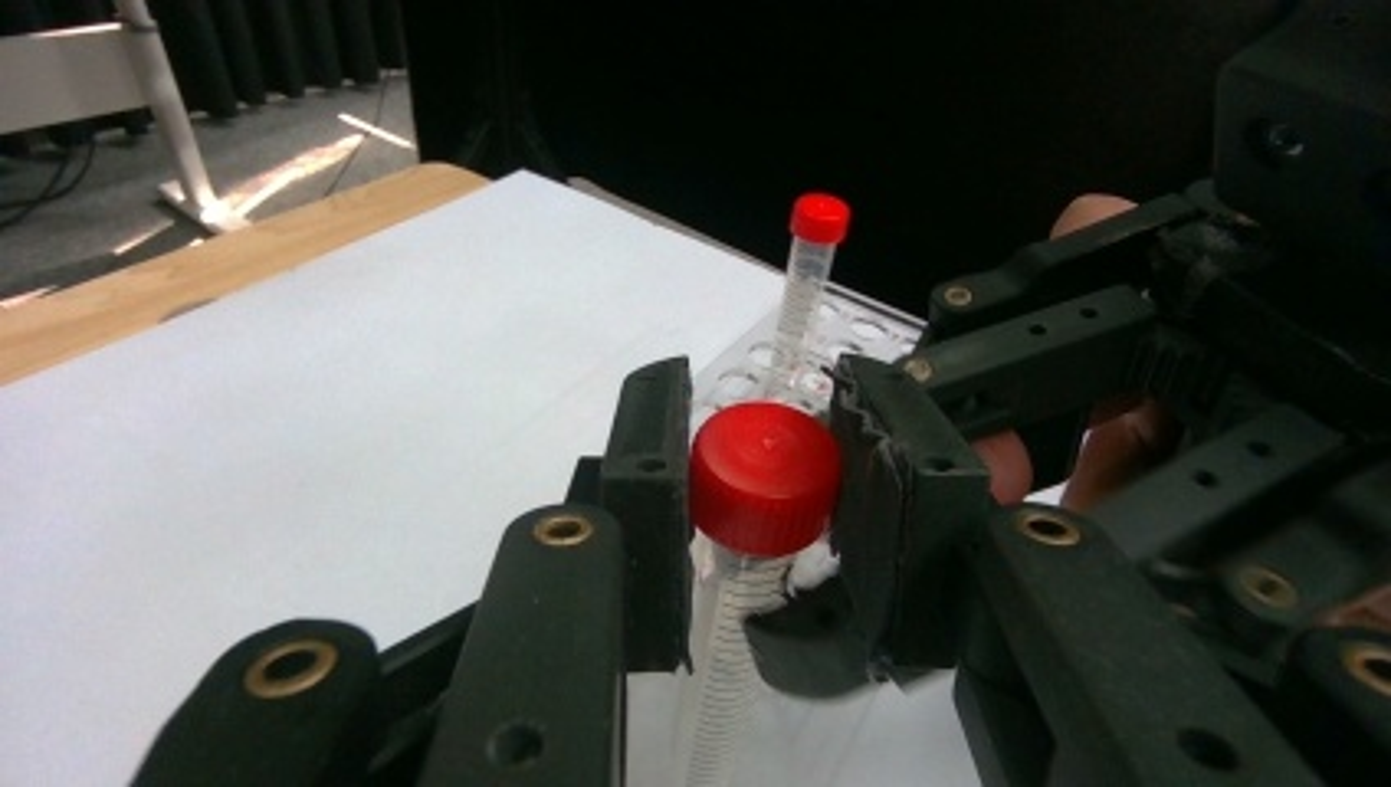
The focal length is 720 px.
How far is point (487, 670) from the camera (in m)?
0.053
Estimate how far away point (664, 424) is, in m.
0.087
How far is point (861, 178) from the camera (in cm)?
100.5
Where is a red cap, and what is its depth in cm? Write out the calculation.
Pixel: (766, 454)
Opposite edges: (764, 404), (764, 555)
Apparent size = 555 - 404 = 151 px
Actual size: about 2.3 cm
Distance = focal length * actual size / apparent size = 720 * 2.3 / 151 = 11.0 cm
